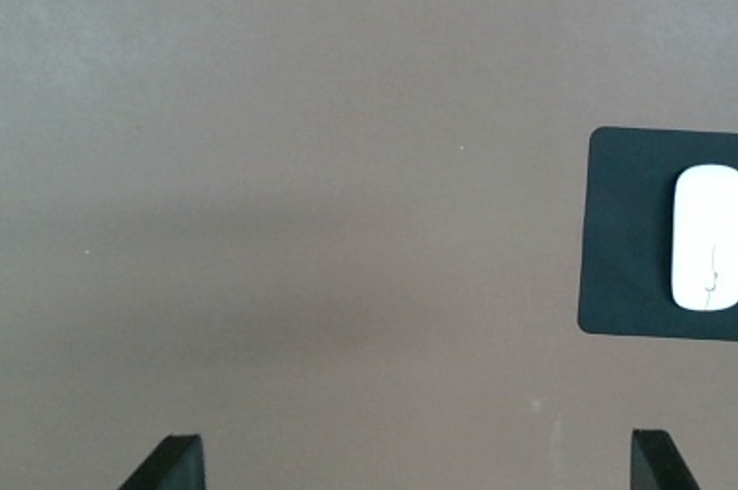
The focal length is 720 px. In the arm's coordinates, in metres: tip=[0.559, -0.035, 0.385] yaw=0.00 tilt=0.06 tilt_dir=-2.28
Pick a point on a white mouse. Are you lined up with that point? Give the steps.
White mouse: at (714, 210)
Where the gripper would land: (473, 185)
Gap right in the image ≈ 0.179 m
Gap up in the image ≈ -0.018 m
Image right, in the arm's axes = (cos(yaw), sin(yaw)) = (cos(0.00), sin(0.00)) = (1.000, 0.000)
Image up, in the arm's axes = (-sin(yaw), cos(yaw)) = (0.000, 1.000)
Move = gap right × image right + gap up × image up = 0.179 × (1.000, 0.000) + (-0.018) × (0.000, 1.000) = (0.179, -0.018) m
New position = tip + move = (0.559, -0.035) + (0.179, -0.018) = (0.738, -0.053) m
Distance to move = √(0.179² + (-0.018)²) = 0.180 m
Lined up (within 0.02 m)? 0.180 ≥ 0.02, so no
